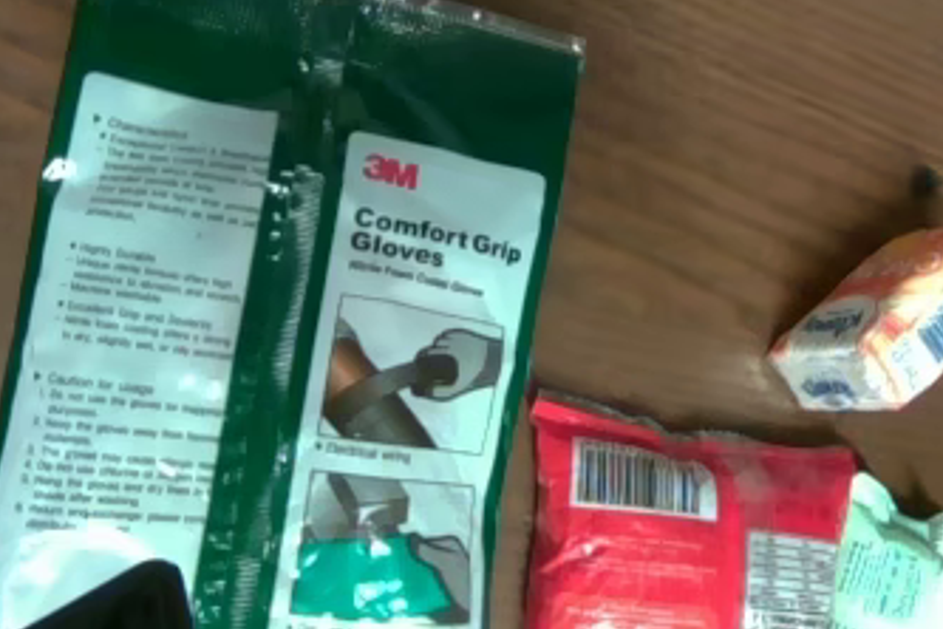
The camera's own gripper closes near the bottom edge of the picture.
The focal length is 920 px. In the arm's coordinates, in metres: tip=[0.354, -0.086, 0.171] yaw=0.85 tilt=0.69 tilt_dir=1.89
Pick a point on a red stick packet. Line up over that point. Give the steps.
Red stick packet: pixel (681, 590)
Going straight down, the gripper lands at: (324, 488)
Gap right in the picture ≈ 0.098 m
Gap up in the picture ≈ -0.030 m
Picture right, in the arm's axes = (cos(yaw), sin(yaw)) = (cos(0.85), sin(0.85)) = (0.660, 0.751)
Picture up, in the arm's axes = (-sin(yaw), cos(yaw)) = (-0.751, 0.660)
Move = gap right · picture right + gap up · picture up = 0.098 · (0.660, 0.751) + (-0.030) · (-0.751, 0.660) = (0.087, 0.054) m
Goal = tip + move = (0.354, -0.086) + (0.087, 0.054) = (0.441, -0.032) m
Length of the move = √(0.087² + 0.054²) = 0.102 m
Lined up already (within 0.02 m)? 0.102 ≥ 0.02, so no
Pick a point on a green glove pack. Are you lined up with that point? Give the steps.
Green glove pack: pixel (301, 165)
Going straight down, the gripper lands at: (324, 488)
Gap right in the picture ≈ -0.009 m
Gap up in the picture ≈ 0.088 m
Picture right, in the arm's axes = (cos(yaw), sin(yaw)) = (cos(0.85), sin(0.85)) = (0.660, 0.751)
Picture up, in the arm's axes = (-sin(yaw), cos(yaw)) = (-0.751, 0.660)
Move = gap right · picture right + gap up · picture up = -0.009 · (0.660, 0.751) + 0.088 · (-0.751, 0.660) = (-0.072, 0.051) m
Goal = tip + move = (0.354, -0.086) + (-0.072, 0.051) = (0.282, -0.035) m
Length of the move = √((-0.072)² + 0.051²) = 0.088 m
Lined up (within 0.02 m)? 0.088 ≥ 0.02, so no
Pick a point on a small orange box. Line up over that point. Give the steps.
Small orange box: pixel (899, 318)
Going straight down, the gripper lands at: (324, 488)
Gap right in the picture ≈ 0.160 m
Gap up in the picture ≈ 0.050 m
Picture right, in the arm's axes = (cos(yaw), sin(yaw)) = (cos(0.85), sin(0.85)) = (0.660, 0.751)
Picture up, in the arm's axes = (-sin(yaw), cos(yaw)) = (-0.751, 0.660)
Move = gap right · picture right + gap up · picture up = 0.160 · (0.660, 0.751) + 0.050 · (-0.751, 0.660) = (0.068, 0.153) m
Goal = tip + move = (0.354, -0.086) + (0.068, 0.153) = (0.422, 0.067) m
Length of the move = √(0.068² + 0.153²) = 0.167 m
Lined up already (within 0.02 m)? 0.167 ≥ 0.02, so no
